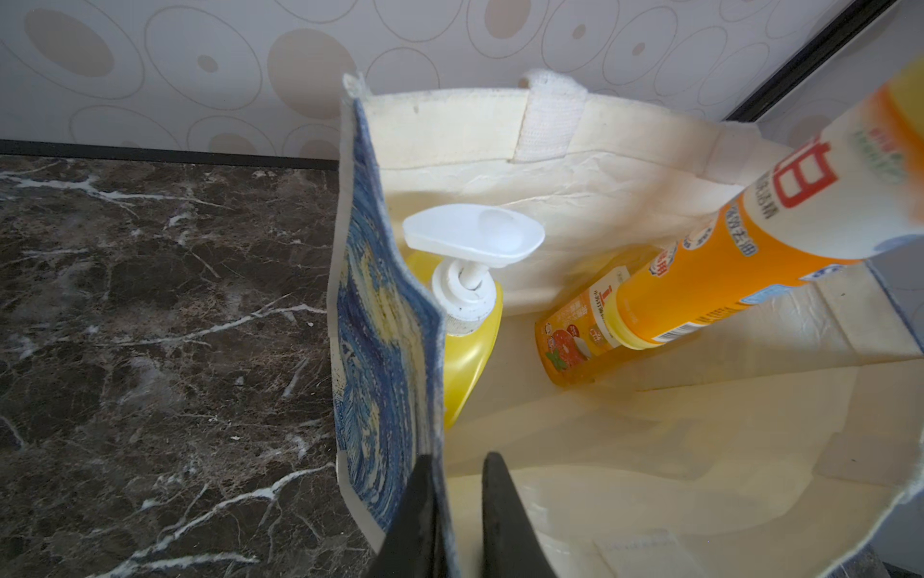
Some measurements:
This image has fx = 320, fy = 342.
Operator: If a visual-servo error is the big yellow bottle near (832, 207)'s pixel position minus the yellow dish soap bottle near (467, 239)'s, does the x part of that error point left or right?
Robot: right
Operator: In a horizontally flipped copy of this photo, which side would the big yellow bottle near (832, 207) be on compared with the yellow dish soap bottle near (467, 239), left or right?
Robot: left
